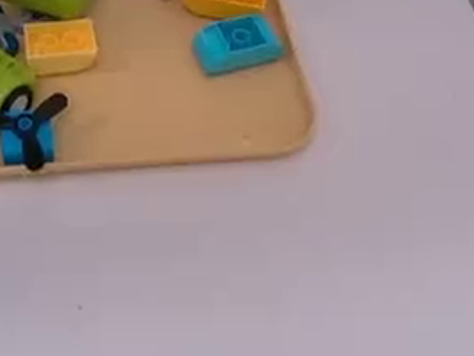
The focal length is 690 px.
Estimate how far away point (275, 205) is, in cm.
45.3
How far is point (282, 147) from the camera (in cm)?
47.5
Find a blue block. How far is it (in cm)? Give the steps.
Position in the image: (242, 43)
Opposite edges: (196, 53), (275, 34)
Apparent size = sqrt((275 - 196)^2 + (53 - 34)^2) = 81 px
Actual size: about 6.1 cm
Distance = focal length * actual size / apparent size = 690 * 6.1 / 81 = 52.0 cm
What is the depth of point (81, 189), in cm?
44.2
